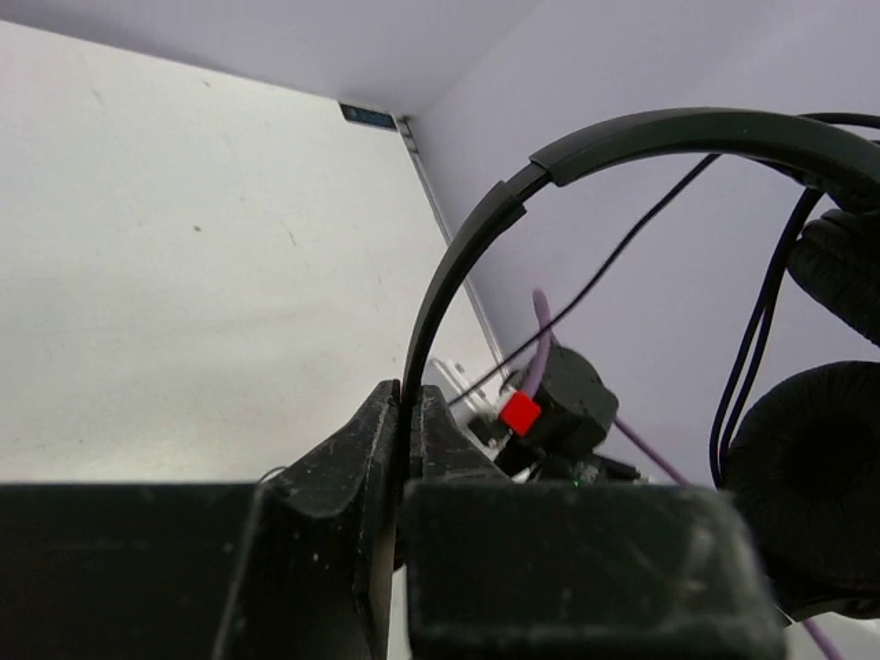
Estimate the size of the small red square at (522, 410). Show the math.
True size ~ 2.1 cm
Endpoints: (509, 426), (532, 399)
Size in the image = sqrt((532 - 509)**2 + (426 - 399)**2) = 35 px
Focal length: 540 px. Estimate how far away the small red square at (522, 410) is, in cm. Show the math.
Distance = focal length * true size / size in the image = 540 * 2.1 / 35 = 32.4 cm
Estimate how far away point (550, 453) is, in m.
0.379
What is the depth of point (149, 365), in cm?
47.4
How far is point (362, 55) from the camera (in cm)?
73.3
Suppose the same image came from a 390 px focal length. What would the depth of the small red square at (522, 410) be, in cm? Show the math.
Distance = focal length * true size / size in the image = 390 * 2.1 / 35 = 23.4 cm
